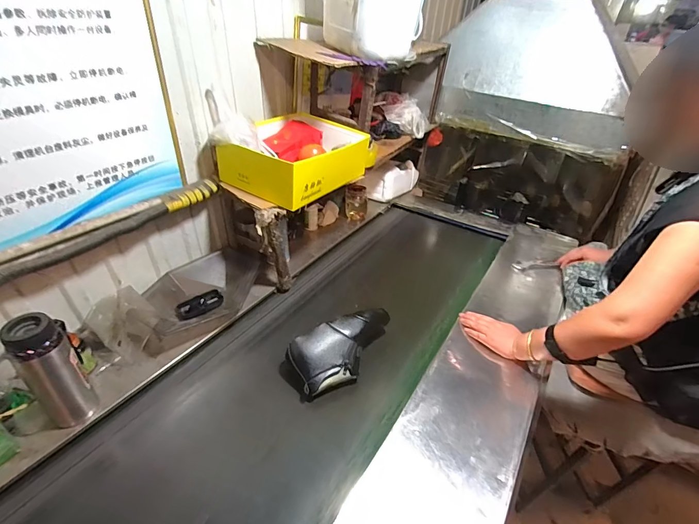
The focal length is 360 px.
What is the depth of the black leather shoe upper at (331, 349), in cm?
90.0
